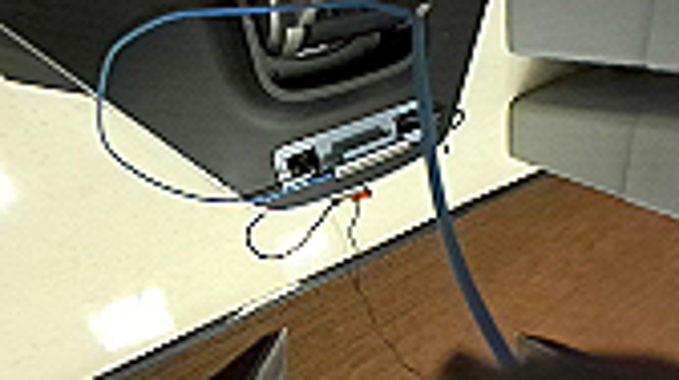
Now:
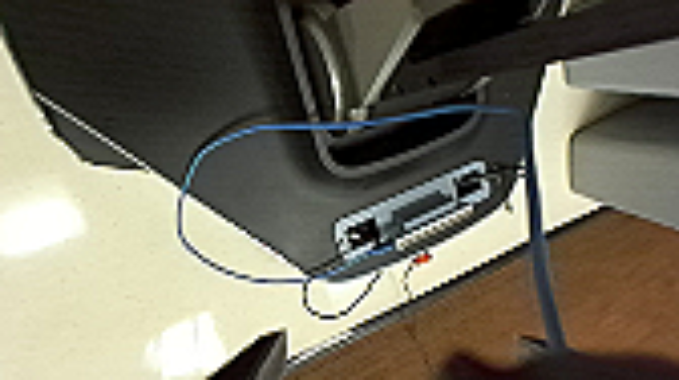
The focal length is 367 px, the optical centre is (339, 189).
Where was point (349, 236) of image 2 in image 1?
[289, 167]
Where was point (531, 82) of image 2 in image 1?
[470, 22]
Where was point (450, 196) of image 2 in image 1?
[390, 131]
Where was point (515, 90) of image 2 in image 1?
[454, 31]
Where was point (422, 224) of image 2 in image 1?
[360, 155]
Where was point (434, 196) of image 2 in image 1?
[374, 131]
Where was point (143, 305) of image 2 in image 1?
[76, 251]
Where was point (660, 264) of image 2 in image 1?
[584, 228]
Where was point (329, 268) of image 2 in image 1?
[267, 193]
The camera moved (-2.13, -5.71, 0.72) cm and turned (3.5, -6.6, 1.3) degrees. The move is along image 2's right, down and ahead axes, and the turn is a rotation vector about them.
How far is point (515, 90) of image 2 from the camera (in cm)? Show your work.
Same point in image 1: (454, 31)
Lens distortion: small
Without the rotation = (454, 31) rotated by (-3.5, 6.6, -1.3) degrees = (495, 48)
Parallax in y = 48 - 90 = -42 px
Pixels from centre = 48 - 189 = -141 px
Depth = (focal length × move down - pixels from centre × move ahead) / parallax = (367 × (-5.71) - (-141) × 0.72) / (-42) = (-2095.57 - (-101.52)) / (-42) = -1994.05 / (-42) = 47.5 cm
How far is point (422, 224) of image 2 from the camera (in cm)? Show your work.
Same point in image 1: (360, 155)
Lens distortion: small
Without the rotation = (360, 155) rotated by (-3.5, 6.6, -1.3) degrees = (402, 176)
Parallax in y = 176 - 224 = -48 px
Pixels from centre = 176 - 189 = -13 px
Depth = (focal length × move down - pixels from centre × move ahead) / parallax = (367 × (-5.71) - (-13) × 0.72) / (-48) = (-2095.57 - (-9.36)) / (-48) = -2086.21 / (-48) = 43.5 cm
